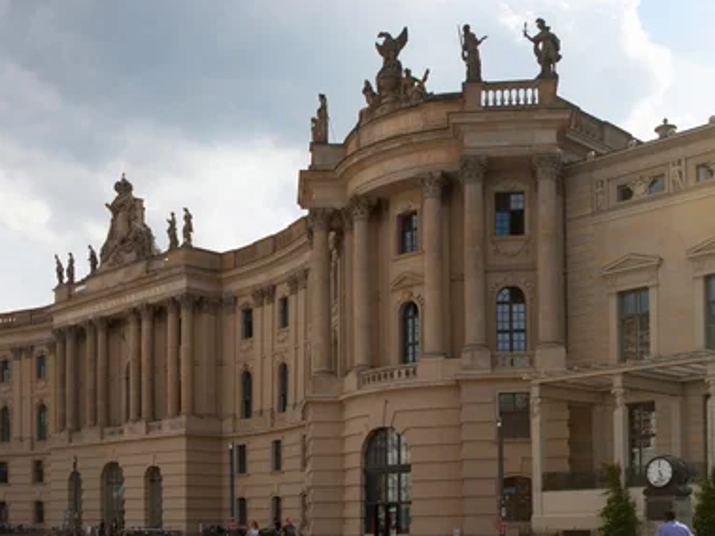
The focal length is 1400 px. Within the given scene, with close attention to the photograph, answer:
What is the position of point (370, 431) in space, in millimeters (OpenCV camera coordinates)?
(557, 6870, 58790)

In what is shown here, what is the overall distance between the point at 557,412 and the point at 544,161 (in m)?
10.1

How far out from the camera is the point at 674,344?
52807mm

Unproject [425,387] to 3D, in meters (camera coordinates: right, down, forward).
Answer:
(2.74, 4.83, 56.38)

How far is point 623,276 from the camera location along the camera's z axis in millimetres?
54763

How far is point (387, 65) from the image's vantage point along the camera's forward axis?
62.4 meters

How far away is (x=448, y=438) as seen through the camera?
55659 mm

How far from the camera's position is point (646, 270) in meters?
54.0

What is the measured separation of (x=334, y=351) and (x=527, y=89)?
50.8 ft

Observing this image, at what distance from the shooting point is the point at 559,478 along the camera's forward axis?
52.1m

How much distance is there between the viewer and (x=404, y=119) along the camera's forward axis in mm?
59715

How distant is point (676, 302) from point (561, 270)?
520cm

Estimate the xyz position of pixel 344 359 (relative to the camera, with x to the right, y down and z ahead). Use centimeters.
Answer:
(-59, 411, 6284)

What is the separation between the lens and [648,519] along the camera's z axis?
1231 inches

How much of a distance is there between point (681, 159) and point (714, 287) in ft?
16.6

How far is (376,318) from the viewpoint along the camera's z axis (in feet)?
200

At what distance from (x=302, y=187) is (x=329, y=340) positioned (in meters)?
7.26

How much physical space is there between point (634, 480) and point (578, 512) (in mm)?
2627
